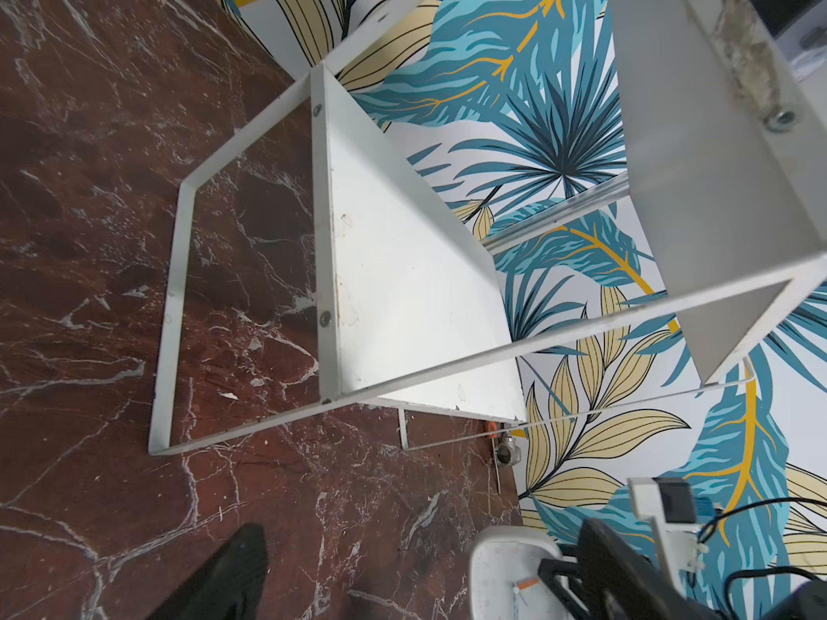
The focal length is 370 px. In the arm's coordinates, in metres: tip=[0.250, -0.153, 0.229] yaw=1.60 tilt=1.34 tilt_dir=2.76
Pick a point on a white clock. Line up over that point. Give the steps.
White clock: at (519, 618)
Going straight down, the gripper lands at: (51, 576)
Error right in the picture ≈ 0.349 m
Error up in the picture ≈ -0.018 m
Picture right, in the arm's axes = (cos(yaw), sin(yaw)) = (cos(1.60), sin(1.60)) = (-0.029, 1.000)
Picture up, in the arm's axes = (-sin(yaw), cos(yaw)) = (-1.000, -0.029)
Move = error right * picture right + error up * picture up = 0.349 * (-0.029, 1.000) + (-0.018) * (-1.000, -0.029) = (0.008, 0.350) m
Target = tip + move = (0.250, -0.153) + (0.008, 0.350) = (0.258, 0.197) m
Distance to move = sqrt(0.008^2 + 0.350^2) = 0.350 m
Lined up before moving (within 0.02 m)? 0.350 >= 0.02, so no
